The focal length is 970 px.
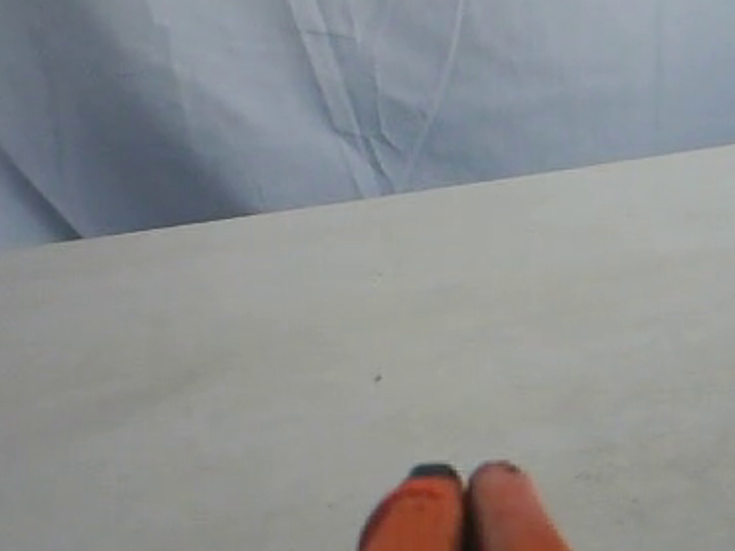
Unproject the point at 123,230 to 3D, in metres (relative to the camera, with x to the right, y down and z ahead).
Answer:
(-0.204, -0.038, 0.847)

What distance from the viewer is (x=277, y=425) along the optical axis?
463 millimetres

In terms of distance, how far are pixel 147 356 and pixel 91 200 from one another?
0.333m

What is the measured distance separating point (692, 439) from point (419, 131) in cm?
45.7

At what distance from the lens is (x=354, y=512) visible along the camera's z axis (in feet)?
1.320

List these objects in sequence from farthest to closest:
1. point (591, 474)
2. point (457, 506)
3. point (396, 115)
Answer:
point (396, 115), point (591, 474), point (457, 506)

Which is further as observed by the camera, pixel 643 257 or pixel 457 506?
pixel 643 257

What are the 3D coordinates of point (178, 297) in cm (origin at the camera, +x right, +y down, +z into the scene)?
(-11.1, 1.3, 59.2)

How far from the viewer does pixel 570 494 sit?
39.4 centimetres

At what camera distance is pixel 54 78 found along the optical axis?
2.514ft

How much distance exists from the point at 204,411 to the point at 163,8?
0.380 metres

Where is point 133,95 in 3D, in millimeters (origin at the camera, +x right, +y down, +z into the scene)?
(-179, -139, 774)

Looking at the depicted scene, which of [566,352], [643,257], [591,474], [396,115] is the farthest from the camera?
[396,115]

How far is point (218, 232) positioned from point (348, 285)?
0.132 meters

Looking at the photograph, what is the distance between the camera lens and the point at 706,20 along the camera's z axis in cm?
79.1

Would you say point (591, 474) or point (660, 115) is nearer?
point (591, 474)

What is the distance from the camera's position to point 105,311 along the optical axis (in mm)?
587

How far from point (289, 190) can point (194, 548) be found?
0.466 meters

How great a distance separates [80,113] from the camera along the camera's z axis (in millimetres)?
783

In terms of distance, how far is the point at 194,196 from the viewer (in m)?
0.823

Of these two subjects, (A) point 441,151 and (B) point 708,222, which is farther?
(A) point 441,151

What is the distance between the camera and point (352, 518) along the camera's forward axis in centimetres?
40.0

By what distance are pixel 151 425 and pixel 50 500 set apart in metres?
0.058
